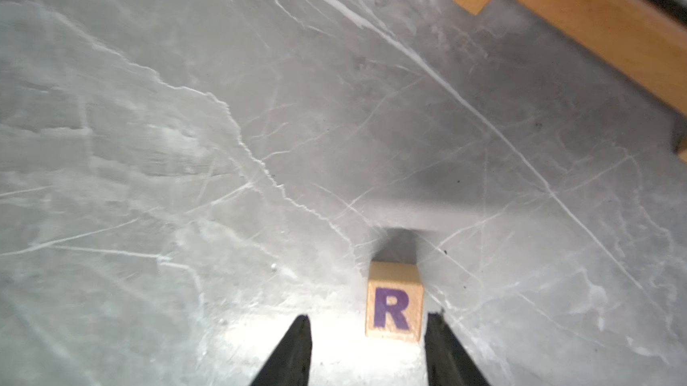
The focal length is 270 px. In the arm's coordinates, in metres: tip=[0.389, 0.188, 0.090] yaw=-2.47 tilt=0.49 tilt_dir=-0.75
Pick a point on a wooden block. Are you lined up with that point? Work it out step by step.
Wooden block: at (395, 288)
Going straight down, the gripper lands at: (369, 281)
Gap right in the image ≈ 0.013 m
Gap up in the image ≈ -0.003 m
Image right, in the arm's axes = (cos(yaw), sin(yaw)) = (cos(-2.47), sin(-2.47)) = (-0.783, -0.622)
Image up, in the arm's axes = (-sin(yaw), cos(yaw)) = (0.622, -0.783)
Move = gap right * image right + gap up * image up = 0.013 * (-0.783, -0.622) + (-0.003) * (0.622, -0.783) = (-0.012, -0.006) m
Target = tip + move = (0.389, 0.188) + (-0.012, -0.006) = (0.377, 0.182) m
Distance to move = sqrt((-0.012)^2 + (-0.006)^2) = 0.013 m
Lined up (within 0.02 m)? 0.013 < 0.02, so yes
